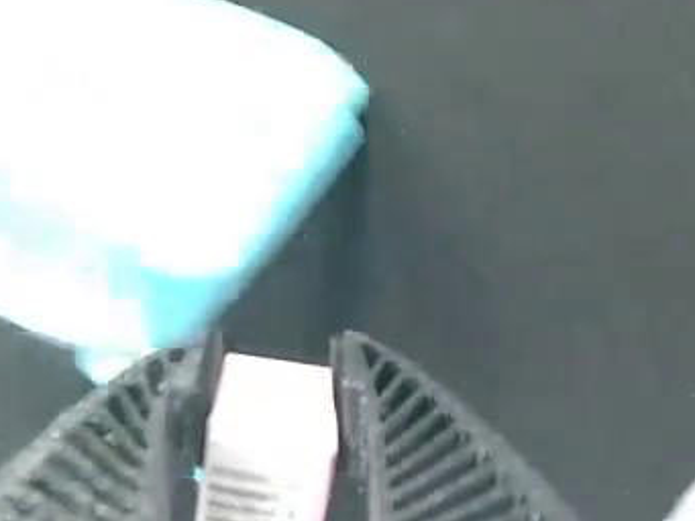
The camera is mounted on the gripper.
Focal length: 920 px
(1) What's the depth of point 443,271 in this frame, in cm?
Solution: 33.2 centimetres
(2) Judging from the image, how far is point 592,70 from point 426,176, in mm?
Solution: 81 millimetres
